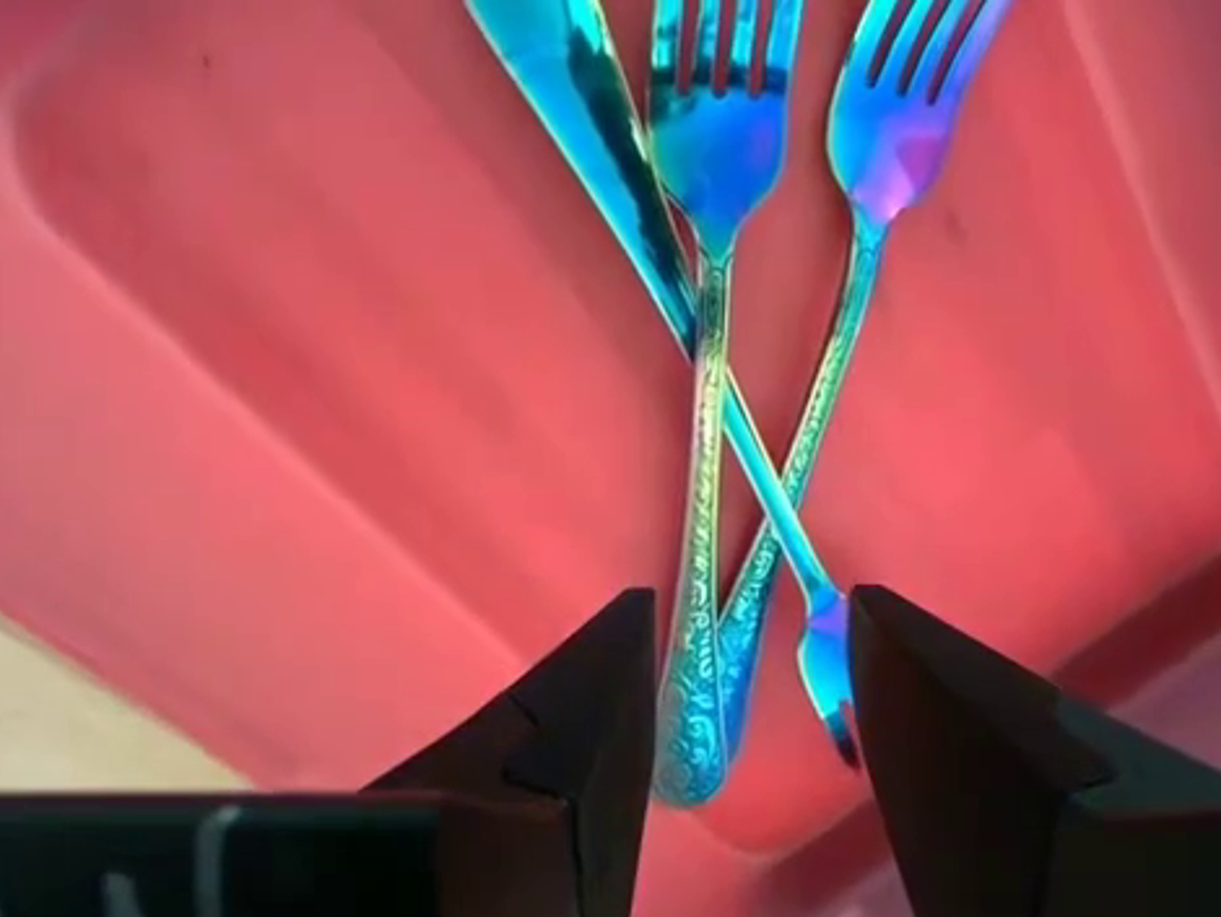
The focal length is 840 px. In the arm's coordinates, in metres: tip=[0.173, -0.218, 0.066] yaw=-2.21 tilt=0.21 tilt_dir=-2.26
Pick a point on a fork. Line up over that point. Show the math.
Fork: at (900, 94)
Spot straight below the gripper: (663, 440)
Offset right in the picture ≈ 0.043 m
Offset up in the picture ≈ 0.066 m
Picture right, in the arm's axes = (cos(yaw), sin(yaw)) = (cos(-2.21), sin(-2.21)) = (-0.597, -0.803)
Picture up, in the arm's axes = (-sin(yaw), cos(yaw)) = (0.803, -0.597)
Move = offset right × picture right + offset up × picture up = 0.043 × (-0.597, -0.803) + 0.066 × (0.803, -0.597) = (0.027, -0.074) m
Goal = tip + move = (0.173, -0.218) + (0.027, -0.074) = (0.200, -0.292) m
Length of the move = √(0.027² + (-0.074)²) = 0.079 m
Already lined up (within 0.02 m)? 0.079 ≥ 0.02, so no
